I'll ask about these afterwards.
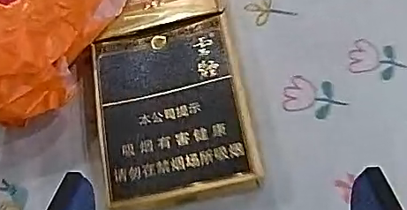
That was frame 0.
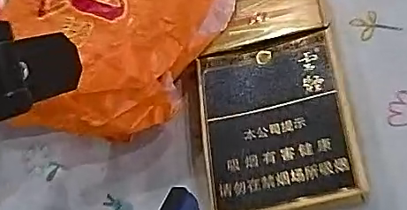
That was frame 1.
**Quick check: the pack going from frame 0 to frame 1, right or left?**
right

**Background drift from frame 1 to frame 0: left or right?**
left

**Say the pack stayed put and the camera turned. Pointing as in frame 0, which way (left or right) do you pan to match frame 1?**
left

